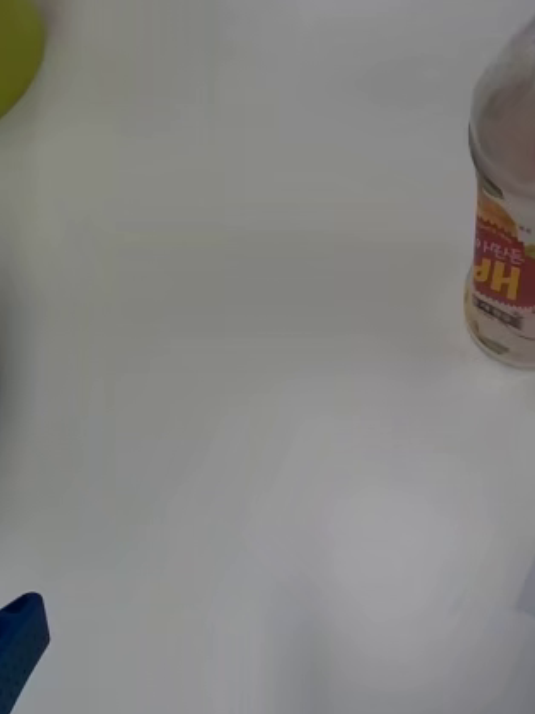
(1) Tell which is farther away: the point at (x=166, y=644) or the point at (x=125, y=350).
Solution: the point at (x=125, y=350)
(2) What is the distance between the point at (x=125, y=350) and the point at (x=295, y=677), measured point to point? A rough figure will do.
Solution: 8 in
(3) Straight-line distance, the point at (x=297, y=442) to the point at (x=220, y=43)? A rough figure will do.
Solution: 11 in
(4) Depth estimate for the point at (x=295, y=677), please. A rough figure will do.
Solution: 12 in
(5) quick check: the point at (x=220, y=43) or the point at (x=189, y=333) closer to cam?
Solution: the point at (x=189, y=333)
(6) Checking: how far is the point at (x=150, y=501) from my camera right now? A rough figure will do.
Solution: 14 in
